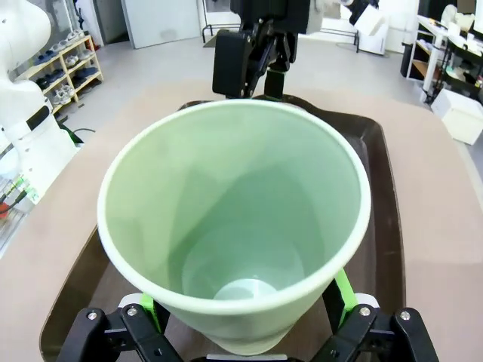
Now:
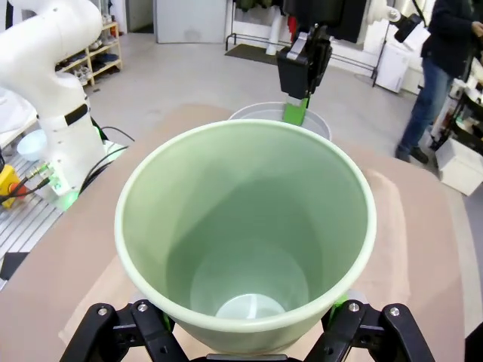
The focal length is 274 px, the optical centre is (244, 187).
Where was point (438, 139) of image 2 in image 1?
[431, 92]
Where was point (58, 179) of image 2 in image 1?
[34, 189]
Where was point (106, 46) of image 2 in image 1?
[83, 60]
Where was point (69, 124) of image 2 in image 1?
[32, 129]
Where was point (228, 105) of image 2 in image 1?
hidden
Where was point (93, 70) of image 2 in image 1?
[75, 86]
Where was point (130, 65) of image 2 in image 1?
[111, 75]
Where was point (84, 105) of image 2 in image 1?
[45, 107]
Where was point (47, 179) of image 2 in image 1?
[24, 191]
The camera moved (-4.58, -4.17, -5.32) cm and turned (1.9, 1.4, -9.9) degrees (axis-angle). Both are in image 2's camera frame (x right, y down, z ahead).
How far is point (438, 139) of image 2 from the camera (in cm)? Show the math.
In image 1: (431, 92)
Lens distortion: too large to triangulate
Depth by eye ≈ 203.7 cm
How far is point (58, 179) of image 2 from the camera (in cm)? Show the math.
In image 1: (34, 189)
Lens distortion: too large to triangulate
Depth by eye ≈ 50.6 cm
